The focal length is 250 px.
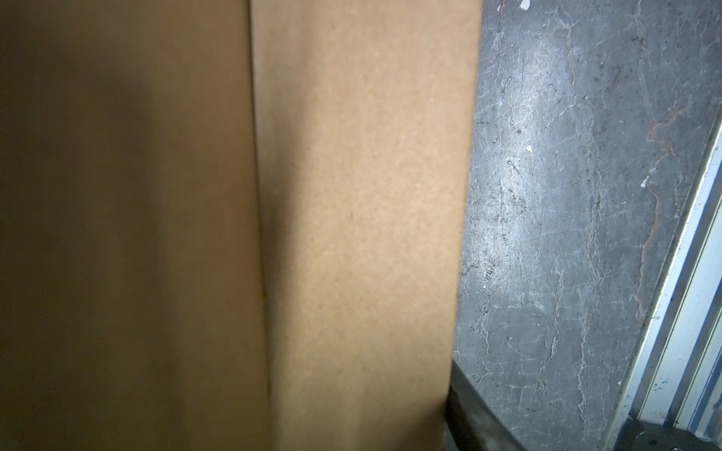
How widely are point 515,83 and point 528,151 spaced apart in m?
0.05

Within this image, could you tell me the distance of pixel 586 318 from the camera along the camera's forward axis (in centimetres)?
22.1

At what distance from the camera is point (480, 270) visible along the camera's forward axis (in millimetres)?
224

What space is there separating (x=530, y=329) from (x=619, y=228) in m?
0.11

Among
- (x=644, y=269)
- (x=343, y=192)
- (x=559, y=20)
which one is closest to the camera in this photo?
(x=343, y=192)

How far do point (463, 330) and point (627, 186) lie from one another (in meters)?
0.17

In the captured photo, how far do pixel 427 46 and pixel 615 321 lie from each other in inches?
11.50

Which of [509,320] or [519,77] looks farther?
[509,320]

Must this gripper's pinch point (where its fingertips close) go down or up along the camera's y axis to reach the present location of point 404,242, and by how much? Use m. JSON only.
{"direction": "up", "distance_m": 0.045}

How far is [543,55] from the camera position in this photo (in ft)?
0.63

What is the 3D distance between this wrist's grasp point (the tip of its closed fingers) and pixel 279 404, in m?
0.04

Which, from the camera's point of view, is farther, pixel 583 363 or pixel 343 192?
pixel 583 363

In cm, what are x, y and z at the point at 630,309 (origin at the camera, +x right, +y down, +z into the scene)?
(23.1, 7.7, 21.6)

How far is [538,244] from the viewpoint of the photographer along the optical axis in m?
0.21

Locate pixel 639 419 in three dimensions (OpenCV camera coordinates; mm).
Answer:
(254, 176, 231)

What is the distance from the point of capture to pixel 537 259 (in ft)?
0.71

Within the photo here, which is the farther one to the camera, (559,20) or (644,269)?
(644,269)

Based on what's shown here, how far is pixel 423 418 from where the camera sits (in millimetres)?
65

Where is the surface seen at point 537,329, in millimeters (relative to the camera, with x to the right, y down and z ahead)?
(159, 97, 227)

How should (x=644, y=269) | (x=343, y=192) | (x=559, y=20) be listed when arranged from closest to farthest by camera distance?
1. (x=343, y=192)
2. (x=559, y=20)
3. (x=644, y=269)

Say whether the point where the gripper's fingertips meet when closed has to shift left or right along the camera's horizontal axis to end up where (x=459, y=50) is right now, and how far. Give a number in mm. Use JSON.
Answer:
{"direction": "right", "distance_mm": 21}

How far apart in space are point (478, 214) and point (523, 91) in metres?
0.10

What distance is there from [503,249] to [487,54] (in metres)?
0.15

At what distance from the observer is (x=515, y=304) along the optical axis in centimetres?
22.6

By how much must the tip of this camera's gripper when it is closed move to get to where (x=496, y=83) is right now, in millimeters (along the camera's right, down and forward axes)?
(108, -147, 105)

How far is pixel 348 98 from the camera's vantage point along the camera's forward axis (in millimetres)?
52

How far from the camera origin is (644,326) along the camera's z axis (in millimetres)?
218
